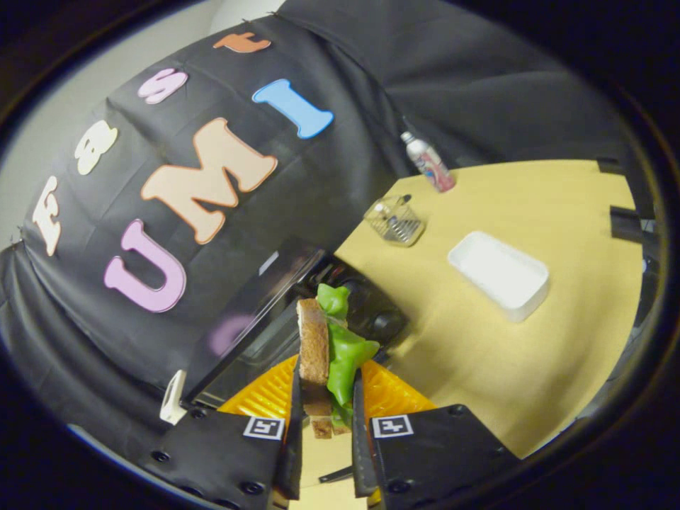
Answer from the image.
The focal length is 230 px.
Depth of point [244, 399] from the viewer? (in mm) approximately 76 millimeters
Estimate depth: point [200, 137]. (in mm) approximately 534 millimeters
distance from point [244, 399] to point [170, 324]? (in mm) approximately 767 millimeters
What distance is point [205, 198] from the camera at? (in mm) approximately 588 millimeters
Which one is deeper in the image, point [338, 183] or point [167, 270]? point [338, 183]
What depth would a depth sensor at the camera report for point [419, 187]? (in mm) approximately 686 millimeters
Any idea how far point [167, 270] is from point [205, 198]? (in mm) approximately 283 millimeters
how far away is point [170, 324] from the camera in this shot
(in mm) approximately 596 millimeters
